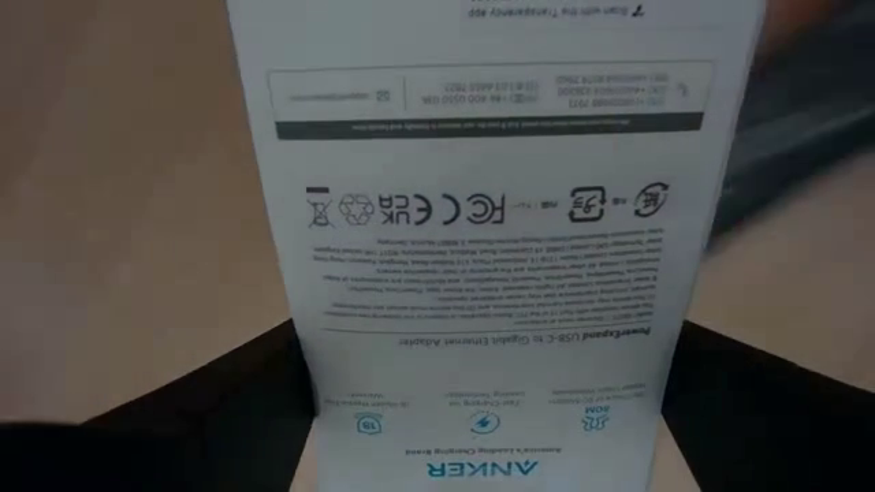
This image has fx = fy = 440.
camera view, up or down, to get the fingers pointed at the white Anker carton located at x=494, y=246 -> Up from the camera's view.
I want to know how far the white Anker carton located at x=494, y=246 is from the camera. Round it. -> Roughly 0.07 m from the viewpoint.
